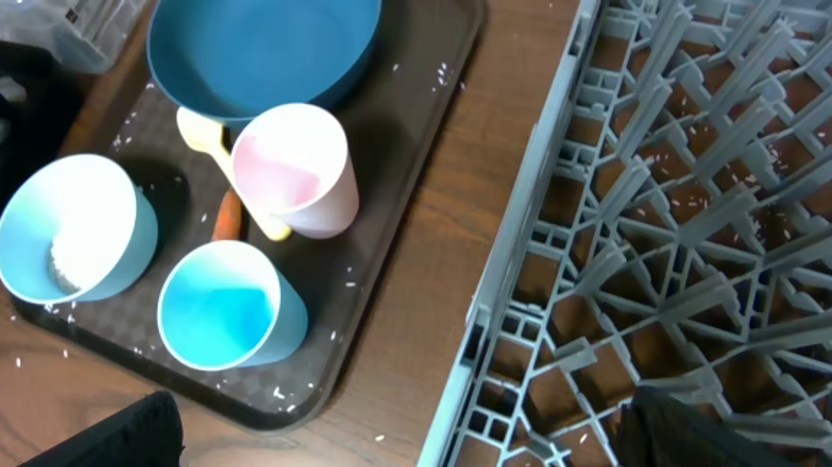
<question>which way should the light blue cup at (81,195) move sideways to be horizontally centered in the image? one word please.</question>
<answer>right</answer>
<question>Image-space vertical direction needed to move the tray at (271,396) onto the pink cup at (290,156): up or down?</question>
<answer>up</answer>
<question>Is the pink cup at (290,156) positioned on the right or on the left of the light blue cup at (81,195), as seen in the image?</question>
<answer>right</answer>
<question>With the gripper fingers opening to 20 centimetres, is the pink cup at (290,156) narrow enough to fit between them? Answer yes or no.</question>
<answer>Yes</answer>
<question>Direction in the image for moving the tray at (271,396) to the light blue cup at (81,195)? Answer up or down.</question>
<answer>up</answer>
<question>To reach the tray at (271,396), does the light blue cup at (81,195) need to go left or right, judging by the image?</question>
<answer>right</answer>
